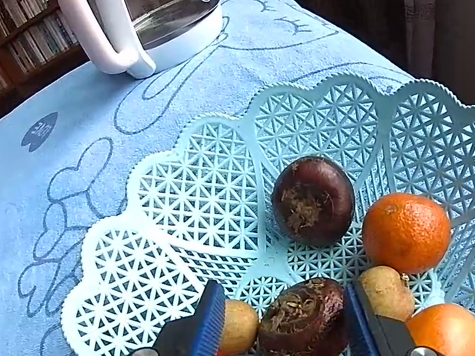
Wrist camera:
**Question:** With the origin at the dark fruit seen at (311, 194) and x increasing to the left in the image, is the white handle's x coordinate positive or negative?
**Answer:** positive

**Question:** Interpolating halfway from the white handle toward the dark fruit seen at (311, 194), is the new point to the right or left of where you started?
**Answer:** right

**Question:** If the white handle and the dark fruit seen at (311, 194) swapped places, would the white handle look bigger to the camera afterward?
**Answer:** yes

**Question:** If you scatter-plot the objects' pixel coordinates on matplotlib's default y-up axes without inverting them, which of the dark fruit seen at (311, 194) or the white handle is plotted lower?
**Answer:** the white handle

